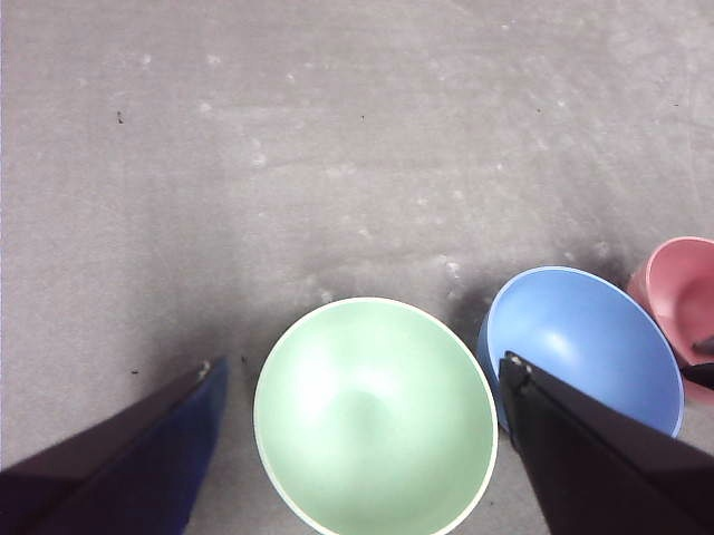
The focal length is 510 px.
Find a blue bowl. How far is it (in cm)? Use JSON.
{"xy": [581, 343], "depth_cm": 42.2}
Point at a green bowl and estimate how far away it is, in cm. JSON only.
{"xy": [376, 418], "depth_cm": 37.2}
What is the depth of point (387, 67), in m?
0.602
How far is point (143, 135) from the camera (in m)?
0.471
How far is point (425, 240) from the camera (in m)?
0.477
